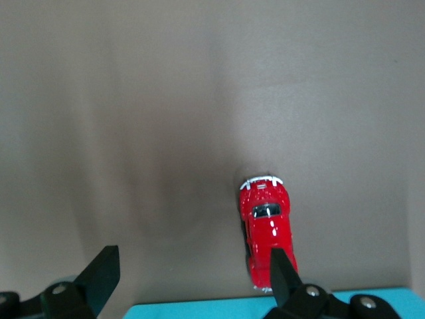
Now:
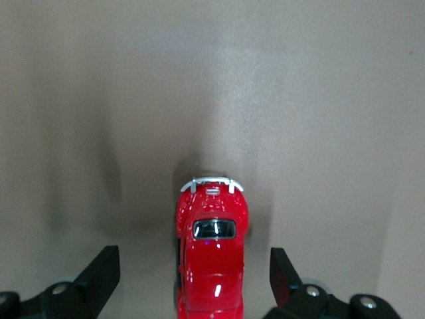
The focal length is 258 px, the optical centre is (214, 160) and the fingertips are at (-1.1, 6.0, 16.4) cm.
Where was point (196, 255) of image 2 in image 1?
[257, 230]
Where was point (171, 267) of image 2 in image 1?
[242, 242]
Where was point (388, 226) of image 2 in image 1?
[407, 196]
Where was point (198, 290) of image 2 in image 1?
[262, 255]
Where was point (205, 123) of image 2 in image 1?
[249, 141]
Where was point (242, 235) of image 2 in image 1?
[286, 214]
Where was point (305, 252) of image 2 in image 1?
[340, 223]
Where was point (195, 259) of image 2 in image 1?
[257, 233]
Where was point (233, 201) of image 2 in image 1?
[277, 191]
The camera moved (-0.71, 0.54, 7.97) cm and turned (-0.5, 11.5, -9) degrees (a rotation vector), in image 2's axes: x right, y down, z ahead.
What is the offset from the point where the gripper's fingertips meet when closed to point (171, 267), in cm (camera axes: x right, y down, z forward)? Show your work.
Same point in image 1: (242, 242)
Lens distortion: small
Corrected for the turn = (242, 242) rotated by (0.5, -11.5, 9) degrees = (177, 239)
Parallax in y = 239 - 267 = -28 px
Pixels from centre = 239 - 160 = 79 px
Depth = (focal length * move down - pixels from centre * move ahead) / parallax = (258 * 0.54 - 79 * 7.97) / (-28) = (139.32 - 629.63) / (-28) = -490.31 / (-28) = 17.5 cm
Right of the camera = (x - centre x) * depth / focal length = (171 - 214) * 17.5 / 258 = -2.9 cm
Down from the camera = (y - centre y) * depth / focal length = (267 - 160) * 17.5 / 258 = 7.3 cm
Offset = (right, down, depth) - fingertips = (-2.9, 7.3, 17.5) - (-1.1, 6.0, 16.4) = (-1.8, 1.3, 1.1) cm
Is that point where the fingertips would close? maybe
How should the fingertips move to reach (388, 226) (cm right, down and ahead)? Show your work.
Same point in image 1: (407, 196)
Lens distortion: small
Corrected for the turn = (407, 196) rotated by (0.5, -11.5, 9) degrees = (329, 212)
Parallax in x = 329 - 388 = -59 px
Pixels from centre = 329 - 214 = 115 px
Depth = (focal length * move right - pixels from centre * move ahead) / parallax = (258 * (-0.71) - 115 * 7.97) / (-59) = (-183.18 - 916.55) / (-59) = -1099.73 / (-59) = 18.6 cm
Right of the camera: about 12.7 cm
Down from the camera: about 4.9 cm
Offset = (right, down, depth) - fingertips = (12.7, 4.9, 18.6) - (-1.1, 6.0, 16.4) = (13.8, -1.1, 2.2) cm
Is that point where the fingertips would close? no
